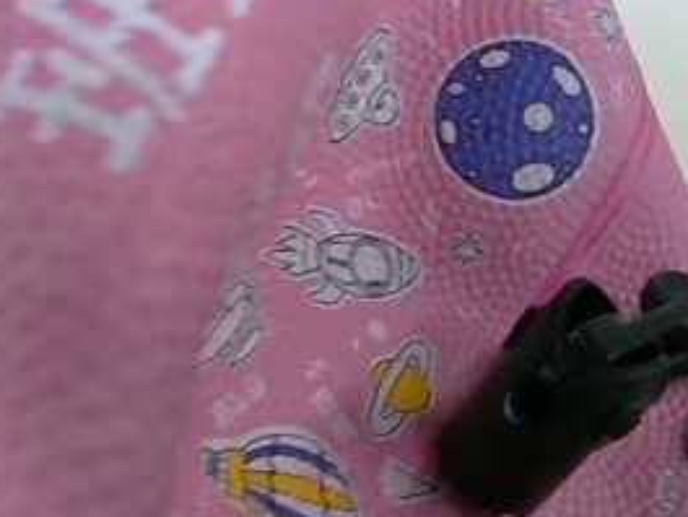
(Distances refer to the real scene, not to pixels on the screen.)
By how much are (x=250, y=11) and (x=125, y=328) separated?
26mm

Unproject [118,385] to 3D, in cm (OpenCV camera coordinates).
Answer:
(-1.3, 0.8, 6.0)

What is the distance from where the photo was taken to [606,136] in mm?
151

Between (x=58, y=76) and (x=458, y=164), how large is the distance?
0.284 feet

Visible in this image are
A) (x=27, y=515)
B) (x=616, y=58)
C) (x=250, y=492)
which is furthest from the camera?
(x=616, y=58)

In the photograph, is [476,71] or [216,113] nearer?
[216,113]

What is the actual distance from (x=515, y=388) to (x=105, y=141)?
2.98 inches

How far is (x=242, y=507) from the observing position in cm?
12.0

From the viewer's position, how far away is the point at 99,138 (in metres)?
0.064

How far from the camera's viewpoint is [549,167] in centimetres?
14.8

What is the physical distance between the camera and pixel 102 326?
0.061m

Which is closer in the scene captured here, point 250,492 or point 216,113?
point 216,113

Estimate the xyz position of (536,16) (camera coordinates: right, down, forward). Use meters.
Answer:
(0.027, -0.033, 0.151)

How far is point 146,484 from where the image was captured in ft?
0.198

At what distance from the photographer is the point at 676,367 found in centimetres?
12.7

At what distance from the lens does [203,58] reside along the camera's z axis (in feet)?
0.230

